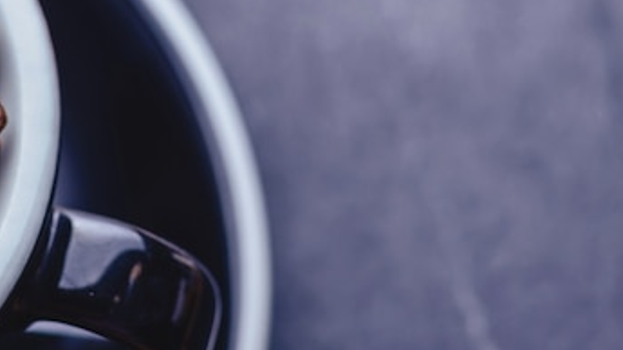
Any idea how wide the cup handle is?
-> 0.013 meters
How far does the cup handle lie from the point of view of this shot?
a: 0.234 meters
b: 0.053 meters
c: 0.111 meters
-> a
